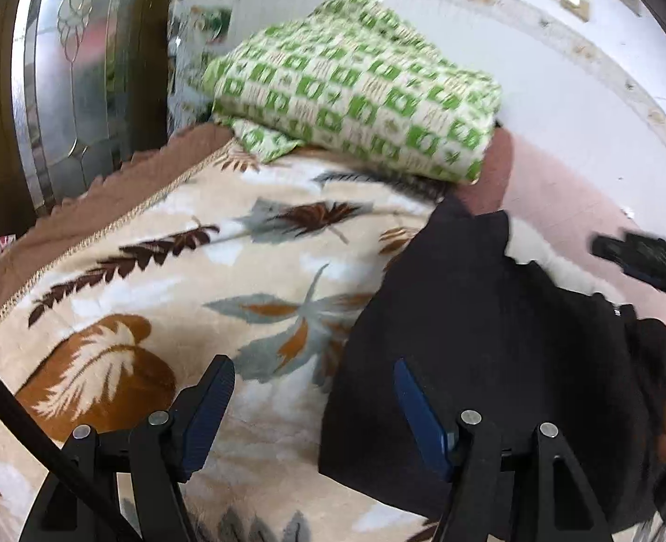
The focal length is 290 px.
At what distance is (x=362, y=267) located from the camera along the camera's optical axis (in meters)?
0.319

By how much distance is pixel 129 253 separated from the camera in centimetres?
24.2

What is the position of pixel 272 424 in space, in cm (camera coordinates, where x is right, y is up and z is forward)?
(-3.9, -10.2, 16.8)

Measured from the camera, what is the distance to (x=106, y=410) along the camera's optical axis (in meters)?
0.123

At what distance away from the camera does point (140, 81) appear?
1.810 feet

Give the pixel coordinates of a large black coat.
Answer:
(481, 346)

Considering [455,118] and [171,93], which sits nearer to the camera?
[455,118]

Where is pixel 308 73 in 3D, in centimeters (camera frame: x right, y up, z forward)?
(-3.3, 30.9, 37.2)

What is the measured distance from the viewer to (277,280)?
0.891 feet

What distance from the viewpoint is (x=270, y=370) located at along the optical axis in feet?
0.654

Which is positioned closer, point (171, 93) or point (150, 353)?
point (150, 353)

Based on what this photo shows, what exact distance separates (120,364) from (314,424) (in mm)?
141

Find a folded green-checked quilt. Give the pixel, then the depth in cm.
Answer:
[355, 103], 36.5 cm

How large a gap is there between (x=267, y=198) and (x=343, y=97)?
0.188 meters

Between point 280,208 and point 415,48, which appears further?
point 415,48

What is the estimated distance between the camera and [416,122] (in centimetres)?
34.5

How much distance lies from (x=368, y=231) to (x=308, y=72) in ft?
0.892

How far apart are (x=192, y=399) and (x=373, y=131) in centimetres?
40.1

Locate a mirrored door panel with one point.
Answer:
[84,89]

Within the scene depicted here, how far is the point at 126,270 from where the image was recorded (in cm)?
23.6
